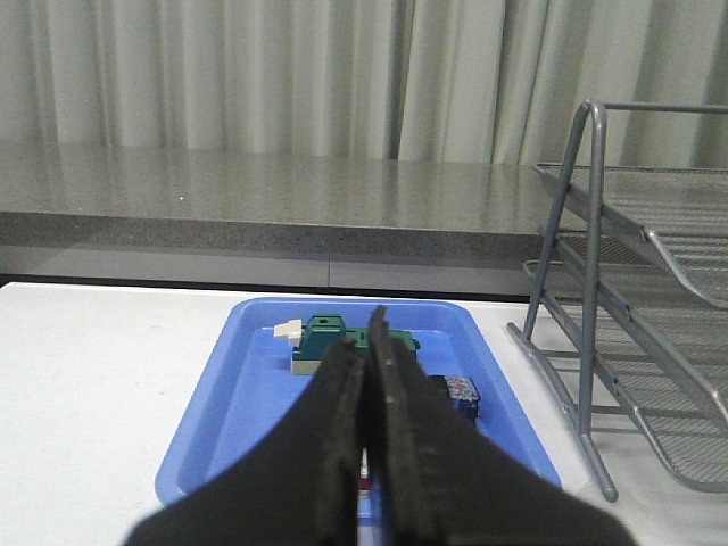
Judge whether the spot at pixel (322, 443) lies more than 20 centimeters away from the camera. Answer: No
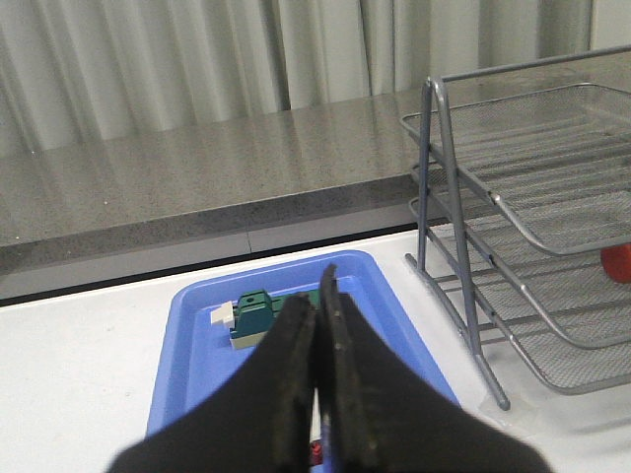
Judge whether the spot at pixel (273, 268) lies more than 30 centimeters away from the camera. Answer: Yes
